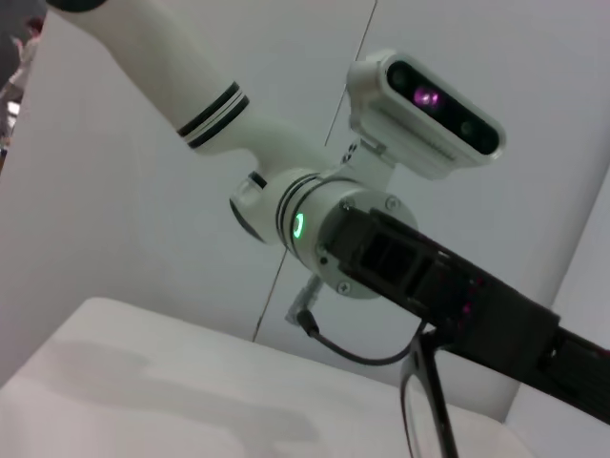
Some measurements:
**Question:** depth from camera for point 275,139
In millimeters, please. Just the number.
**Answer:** 402

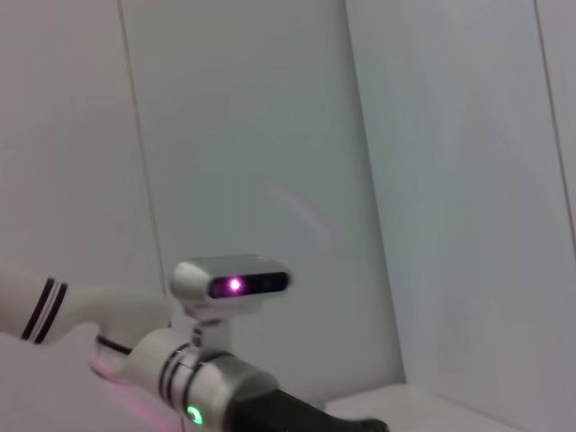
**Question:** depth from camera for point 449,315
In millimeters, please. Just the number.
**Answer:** 781

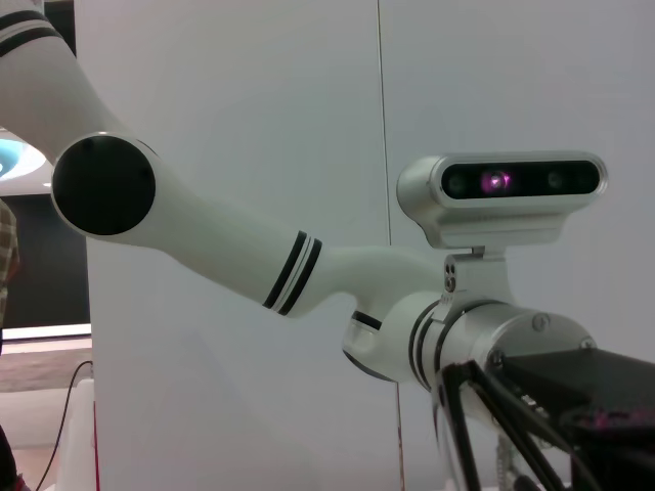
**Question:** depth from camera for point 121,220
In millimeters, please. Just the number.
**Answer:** 353

